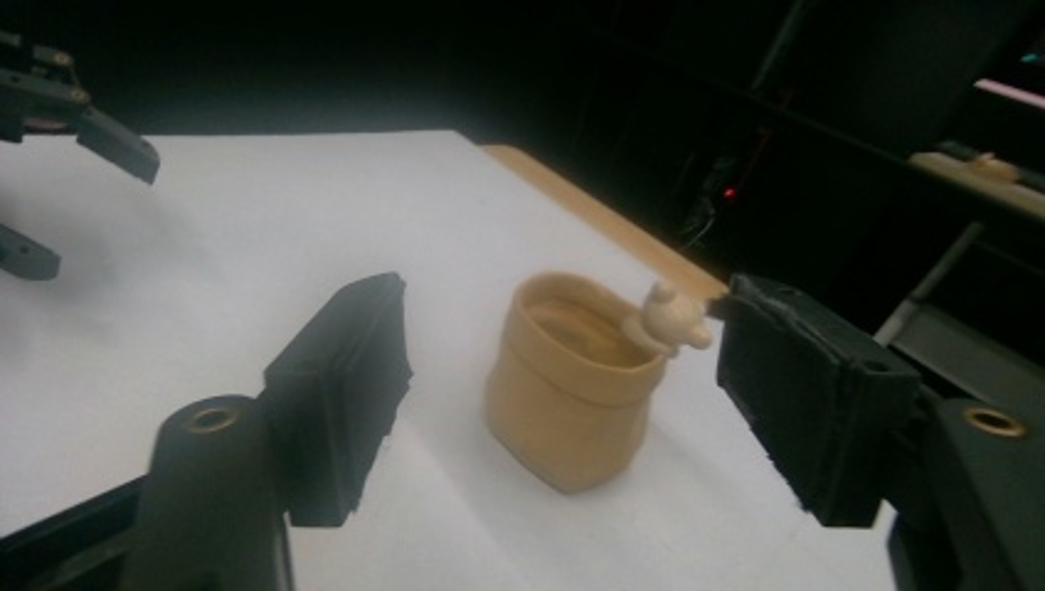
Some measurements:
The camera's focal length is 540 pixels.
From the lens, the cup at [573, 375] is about 22.5 centimetres away.
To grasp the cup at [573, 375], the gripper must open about 7.3 centimetres.
